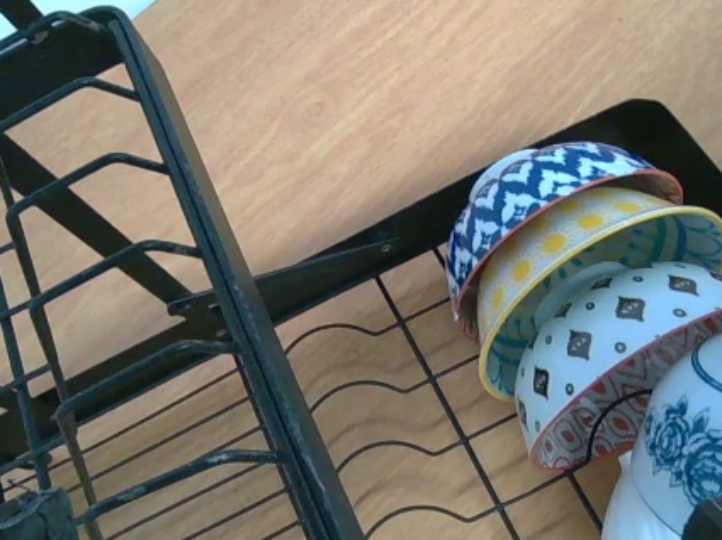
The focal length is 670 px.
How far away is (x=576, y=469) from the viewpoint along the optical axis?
0.324m

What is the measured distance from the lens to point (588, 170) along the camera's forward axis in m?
0.266

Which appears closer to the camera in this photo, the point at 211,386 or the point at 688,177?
the point at 688,177

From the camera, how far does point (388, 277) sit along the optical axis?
38.3 cm

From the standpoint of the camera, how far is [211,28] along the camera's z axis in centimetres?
49.8

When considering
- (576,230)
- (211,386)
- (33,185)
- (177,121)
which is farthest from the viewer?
(211,386)

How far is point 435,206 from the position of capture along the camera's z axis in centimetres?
33.6

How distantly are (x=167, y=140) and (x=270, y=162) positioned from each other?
0.991 feet

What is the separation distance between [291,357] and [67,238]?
7.36 inches

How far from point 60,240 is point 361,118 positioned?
217 millimetres

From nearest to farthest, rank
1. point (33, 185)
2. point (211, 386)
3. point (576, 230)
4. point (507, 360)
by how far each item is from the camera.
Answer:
point (33, 185) → point (576, 230) → point (507, 360) → point (211, 386)

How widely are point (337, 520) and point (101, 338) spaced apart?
0.346 m

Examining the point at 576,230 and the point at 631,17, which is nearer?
the point at 576,230

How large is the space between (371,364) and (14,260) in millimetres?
258

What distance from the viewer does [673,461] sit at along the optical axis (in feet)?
0.686

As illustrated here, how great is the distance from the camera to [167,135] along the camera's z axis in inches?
5.69

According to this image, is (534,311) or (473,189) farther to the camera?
(473,189)

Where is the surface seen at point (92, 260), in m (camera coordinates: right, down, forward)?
(-0.175, -0.006, 0.436)

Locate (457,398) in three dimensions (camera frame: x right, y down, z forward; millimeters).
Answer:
(52, 69, 356)

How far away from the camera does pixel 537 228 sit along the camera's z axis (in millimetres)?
268

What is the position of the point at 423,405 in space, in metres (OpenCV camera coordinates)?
(0.034, 0.073, 0.357)

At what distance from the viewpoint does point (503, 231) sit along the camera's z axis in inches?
10.51

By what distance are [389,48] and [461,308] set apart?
23.2cm
